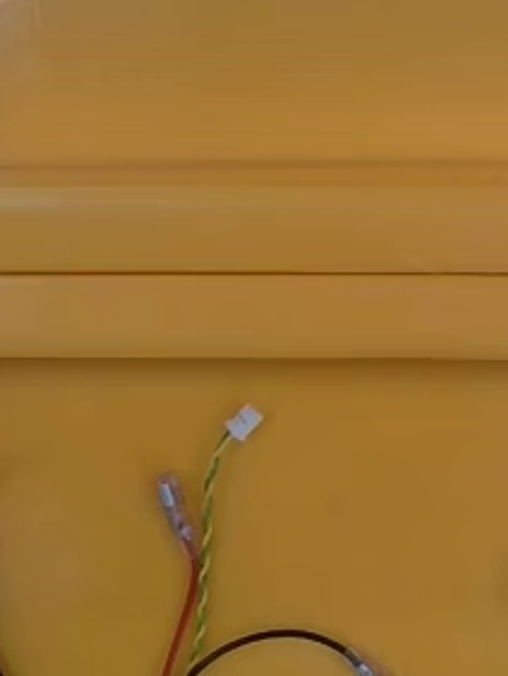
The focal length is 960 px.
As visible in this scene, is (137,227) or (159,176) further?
(159,176)

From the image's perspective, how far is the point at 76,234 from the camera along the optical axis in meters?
0.18

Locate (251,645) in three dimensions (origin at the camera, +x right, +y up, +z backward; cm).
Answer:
(-0.1, -8.4, -25.3)

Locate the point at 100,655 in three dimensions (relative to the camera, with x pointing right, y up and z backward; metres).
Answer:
(-0.043, -0.088, -0.259)

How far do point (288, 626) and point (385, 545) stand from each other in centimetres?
3.5

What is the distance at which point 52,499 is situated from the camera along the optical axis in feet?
0.83

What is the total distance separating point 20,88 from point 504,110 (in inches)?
4.42

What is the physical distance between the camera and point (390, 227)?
0.17m

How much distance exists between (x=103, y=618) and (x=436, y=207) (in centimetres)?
15.0

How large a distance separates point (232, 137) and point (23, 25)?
54mm

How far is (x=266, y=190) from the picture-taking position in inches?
6.84

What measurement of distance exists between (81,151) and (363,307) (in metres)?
0.10

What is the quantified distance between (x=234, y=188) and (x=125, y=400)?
8.8 cm

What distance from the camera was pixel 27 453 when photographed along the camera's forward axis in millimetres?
251

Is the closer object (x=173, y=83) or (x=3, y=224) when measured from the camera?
(x=3, y=224)

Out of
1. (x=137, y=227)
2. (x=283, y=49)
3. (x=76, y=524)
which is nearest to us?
(x=137, y=227)

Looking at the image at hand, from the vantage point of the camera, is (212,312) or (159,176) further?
(159,176)

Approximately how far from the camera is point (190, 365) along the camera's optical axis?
24.3cm

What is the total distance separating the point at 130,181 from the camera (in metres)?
0.23

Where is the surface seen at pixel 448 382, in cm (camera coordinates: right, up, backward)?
(4.8, -1.1, -23.8)

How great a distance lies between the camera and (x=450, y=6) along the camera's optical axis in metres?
0.23

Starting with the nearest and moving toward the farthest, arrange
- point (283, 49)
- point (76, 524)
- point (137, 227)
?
point (137, 227), point (283, 49), point (76, 524)

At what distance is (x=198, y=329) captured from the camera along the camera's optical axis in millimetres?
177
